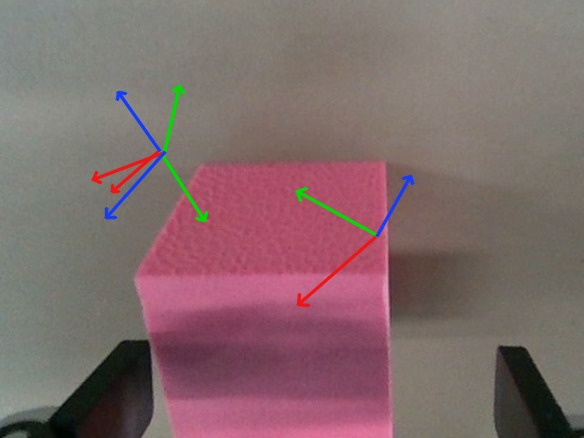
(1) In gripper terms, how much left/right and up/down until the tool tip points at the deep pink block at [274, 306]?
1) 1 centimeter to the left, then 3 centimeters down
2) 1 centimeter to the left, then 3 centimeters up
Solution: 2
